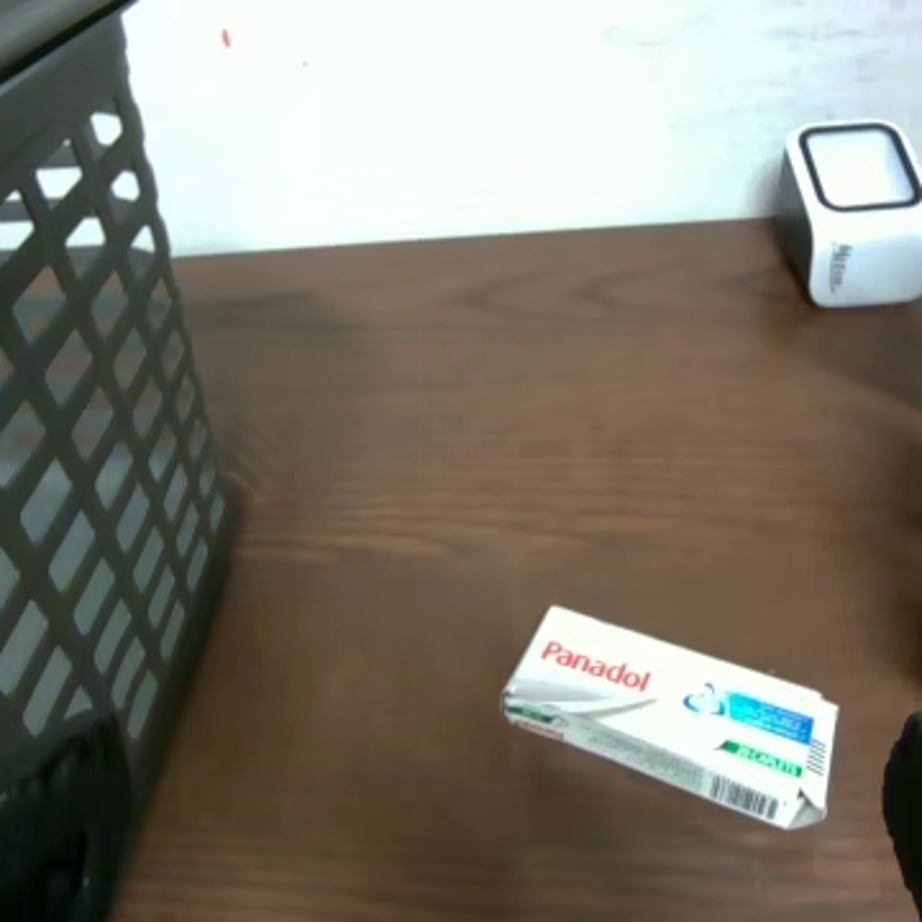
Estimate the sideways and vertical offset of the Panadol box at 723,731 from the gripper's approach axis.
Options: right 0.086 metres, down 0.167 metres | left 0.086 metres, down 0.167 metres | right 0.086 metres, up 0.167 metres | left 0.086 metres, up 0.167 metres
right 0.086 metres, down 0.167 metres
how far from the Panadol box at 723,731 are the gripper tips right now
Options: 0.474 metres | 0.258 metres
0.258 metres
